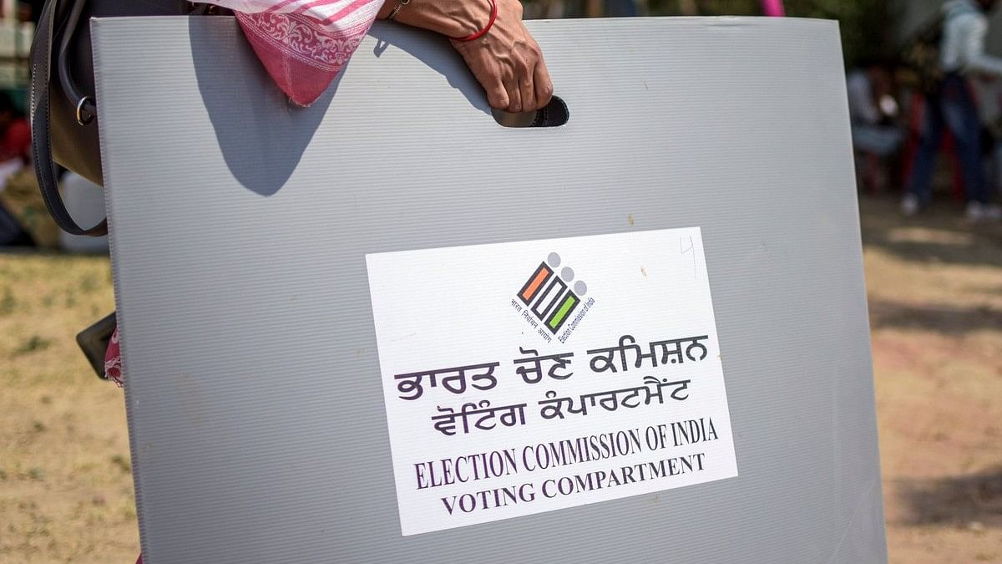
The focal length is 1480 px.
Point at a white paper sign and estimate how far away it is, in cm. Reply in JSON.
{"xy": [549, 375], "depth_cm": 126.3}
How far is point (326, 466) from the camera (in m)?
1.19
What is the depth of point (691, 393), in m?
1.31
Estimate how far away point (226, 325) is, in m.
1.18
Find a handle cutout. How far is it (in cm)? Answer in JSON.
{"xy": [536, 116], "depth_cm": 131.2}
